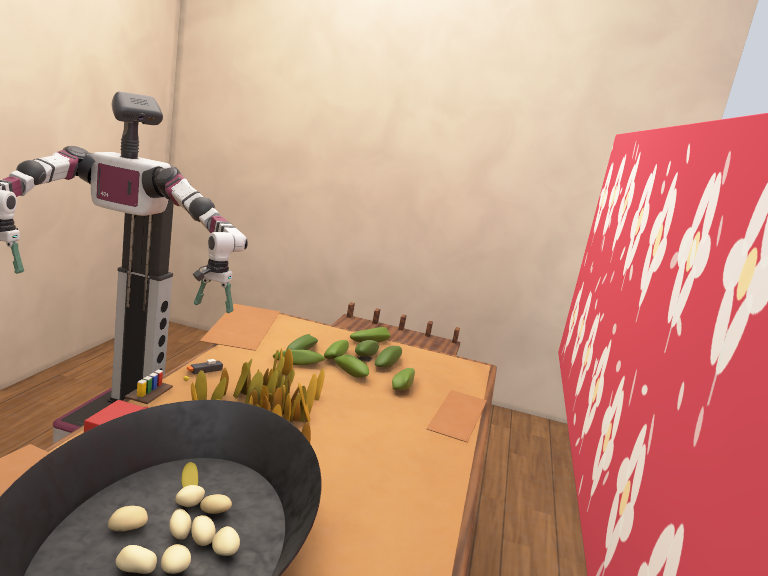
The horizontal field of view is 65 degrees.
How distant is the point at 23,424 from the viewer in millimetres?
2874

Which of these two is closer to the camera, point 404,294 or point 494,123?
point 494,123

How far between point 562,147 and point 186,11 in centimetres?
252.6

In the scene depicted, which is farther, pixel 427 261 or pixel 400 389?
pixel 427 261

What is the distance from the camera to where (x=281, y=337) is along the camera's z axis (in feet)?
8.296

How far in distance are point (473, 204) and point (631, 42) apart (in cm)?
123.4

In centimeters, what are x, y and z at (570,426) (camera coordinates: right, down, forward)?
(65.9, 49.0, 213.3)

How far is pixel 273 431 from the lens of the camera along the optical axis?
5.250 ft

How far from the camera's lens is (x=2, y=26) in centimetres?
267.0

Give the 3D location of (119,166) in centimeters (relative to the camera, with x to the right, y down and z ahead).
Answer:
(-99.6, -45.8, 227.3)

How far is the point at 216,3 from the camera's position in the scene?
12.528ft

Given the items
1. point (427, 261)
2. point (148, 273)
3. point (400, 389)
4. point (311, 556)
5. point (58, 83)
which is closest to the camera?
point (311, 556)

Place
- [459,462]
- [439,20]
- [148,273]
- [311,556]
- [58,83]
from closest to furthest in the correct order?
[311,556] < [459,462] < [148,273] < [58,83] < [439,20]

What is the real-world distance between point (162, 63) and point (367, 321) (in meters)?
2.160

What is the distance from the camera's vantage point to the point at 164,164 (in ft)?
7.683

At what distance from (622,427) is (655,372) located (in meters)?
0.224

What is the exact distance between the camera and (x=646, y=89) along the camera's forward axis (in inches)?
132.51

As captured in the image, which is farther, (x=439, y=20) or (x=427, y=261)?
(x=427, y=261)

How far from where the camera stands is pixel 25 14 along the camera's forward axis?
2771mm

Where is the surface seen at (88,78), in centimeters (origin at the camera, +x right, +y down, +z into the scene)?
(-158.7, -112.5, 324.0)

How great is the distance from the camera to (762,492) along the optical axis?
0.712 metres

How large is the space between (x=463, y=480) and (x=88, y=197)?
279.0 cm

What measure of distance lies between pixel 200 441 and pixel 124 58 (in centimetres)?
275.1
